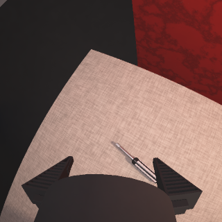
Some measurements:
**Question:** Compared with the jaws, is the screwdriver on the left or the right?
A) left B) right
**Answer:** B

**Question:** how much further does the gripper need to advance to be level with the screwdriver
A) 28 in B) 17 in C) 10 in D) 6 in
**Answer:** D

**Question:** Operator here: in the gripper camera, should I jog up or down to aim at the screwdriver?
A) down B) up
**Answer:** A

